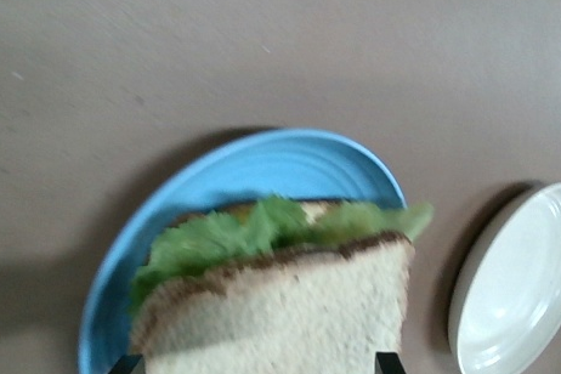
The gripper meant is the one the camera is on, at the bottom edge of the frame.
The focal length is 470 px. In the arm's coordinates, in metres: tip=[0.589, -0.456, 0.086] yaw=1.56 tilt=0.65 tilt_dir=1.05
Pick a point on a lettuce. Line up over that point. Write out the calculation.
Lettuce: at (264, 227)
Going straight down, the gripper lands at: (236, 341)
Gap right in the image: about 0.038 m
Gap up in the image: about 0.021 m
Image right, in the arm's axes = (cos(yaw), sin(yaw)) = (cos(1.56), sin(1.56)) = (0.011, 1.000)
Image up, in the arm's axes = (-sin(yaw), cos(yaw)) = (-1.000, 0.011)
Move = gap right * image right + gap up * image up = 0.038 * (0.011, 1.000) + 0.021 * (-1.000, 0.011) = (-0.021, 0.038) m
New position = tip + move = (0.589, -0.456) + (-0.021, 0.038) = (0.568, -0.418) m
Distance to move = sqrt((-0.021)^2 + 0.038^2) = 0.043 m
Lined up before moving (within 0.02 m)? 0.043 >= 0.02, so no
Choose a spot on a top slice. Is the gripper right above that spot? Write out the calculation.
Top slice: at (276, 347)
Going straight down, the gripper lands at: (236, 341)
Gap right in the image: about 0.016 m
Gap up in the image: about -0.010 m
Image right, in the arm's axes = (cos(yaw), sin(yaw)) = (cos(1.56), sin(1.56)) = (0.011, 1.000)
Image up, in the arm's axes = (-sin(yaw), cos(yaw)) = (-1.000, 0.011)
Move = gap right * image right + gap up * image up = 0.016 * (0.011, 1.000) + (-0.010) * (-1.000, 0.011) = (0.010, 0.016) m
New position = tip + move = (0.589, -0.456) + (0.010, 0.016) = (0.599, -0.440) m
Distance to move = sqrt(0.010^2 + 0.016^2) = 0.019 m
Lined up (within 0.02 m)? 0.019 < 0.02, so yes
